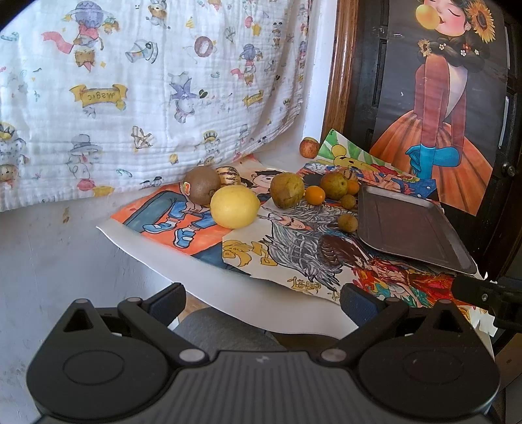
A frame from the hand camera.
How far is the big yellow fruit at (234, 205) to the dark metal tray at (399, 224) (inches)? around 11.8 inches
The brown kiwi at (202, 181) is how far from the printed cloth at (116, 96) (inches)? around 6.6 inches
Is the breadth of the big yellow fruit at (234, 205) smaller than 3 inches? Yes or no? yes
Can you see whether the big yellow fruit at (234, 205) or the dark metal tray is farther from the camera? the dark metal tray
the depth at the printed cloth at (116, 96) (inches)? around 8.2 inches
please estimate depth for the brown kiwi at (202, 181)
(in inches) around 13.0 inches
